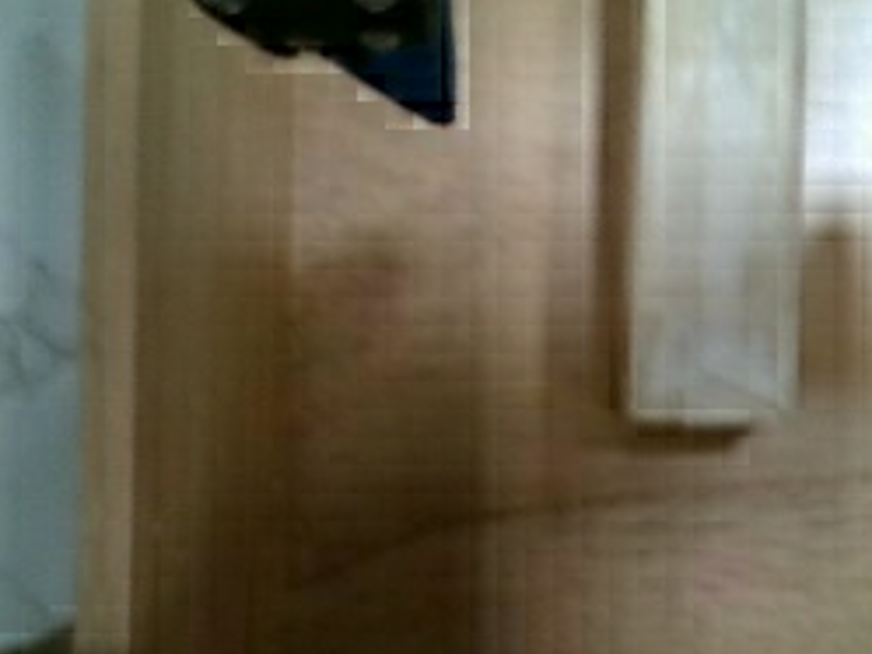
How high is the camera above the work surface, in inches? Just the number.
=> 10.5
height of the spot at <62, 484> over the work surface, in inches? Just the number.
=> 0.0
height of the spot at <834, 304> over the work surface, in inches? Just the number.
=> 1.2
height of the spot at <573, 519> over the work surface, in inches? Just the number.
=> 1.2
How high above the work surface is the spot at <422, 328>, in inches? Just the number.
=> 1.2
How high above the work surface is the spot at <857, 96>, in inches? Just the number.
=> 1.2
